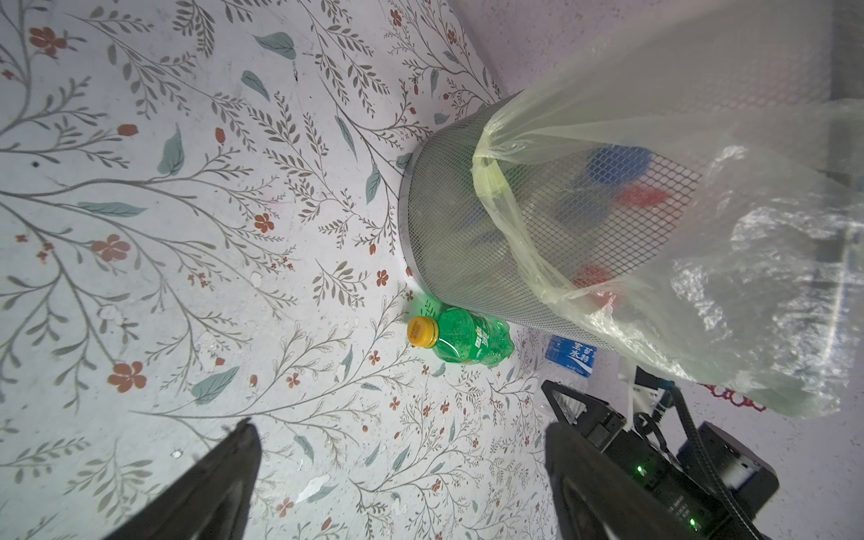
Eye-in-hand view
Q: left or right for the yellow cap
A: right
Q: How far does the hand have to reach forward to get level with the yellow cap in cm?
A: about 19.1 centimetres
